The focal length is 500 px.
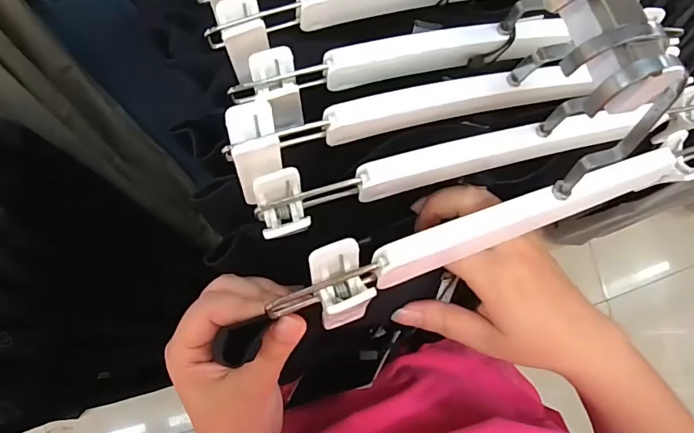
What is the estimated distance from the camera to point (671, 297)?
1.40 m

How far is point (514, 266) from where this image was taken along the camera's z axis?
0.866 feet

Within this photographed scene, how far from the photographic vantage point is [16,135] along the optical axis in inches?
13.27

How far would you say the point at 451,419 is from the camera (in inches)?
12.72

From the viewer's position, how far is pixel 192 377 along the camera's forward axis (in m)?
0.24

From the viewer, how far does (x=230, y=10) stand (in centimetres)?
25.4

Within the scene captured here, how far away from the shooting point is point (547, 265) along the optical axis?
278mm

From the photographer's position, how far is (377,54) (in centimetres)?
24.6
